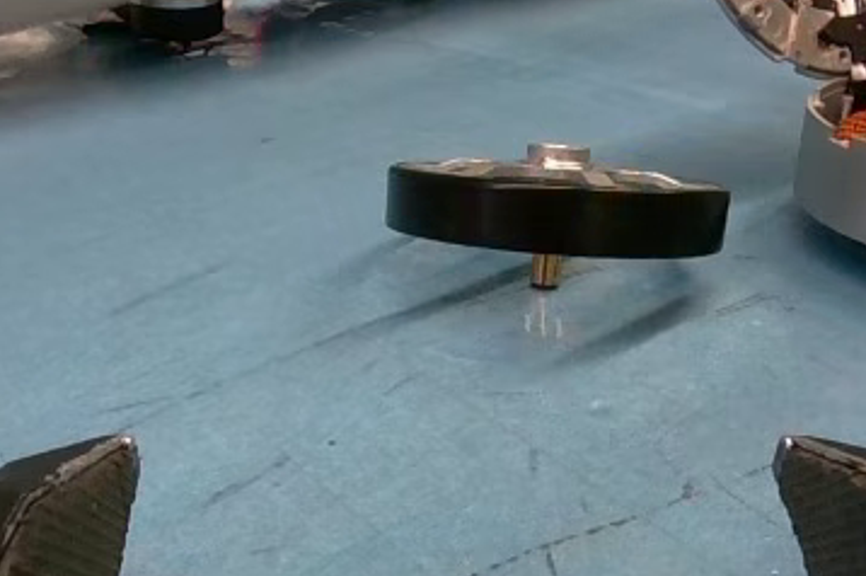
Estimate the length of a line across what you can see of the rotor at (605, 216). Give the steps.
True size ≈ 8.0 cm
Endpoints: (385, 216), (726, 216)
Size in the image = 726 - 385 = 341 px
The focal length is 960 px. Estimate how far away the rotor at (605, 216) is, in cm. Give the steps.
Depth = focal length · true size / size in the image = 960 · 8.0 / 341 = 22.5 cm
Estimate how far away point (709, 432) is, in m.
0.189
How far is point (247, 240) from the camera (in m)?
0.283
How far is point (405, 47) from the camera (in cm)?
47.7
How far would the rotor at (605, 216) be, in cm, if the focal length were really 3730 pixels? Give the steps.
Depth = focal length · true size / size in the image = 3730 · 8.0 / 341 = 87.5 cm
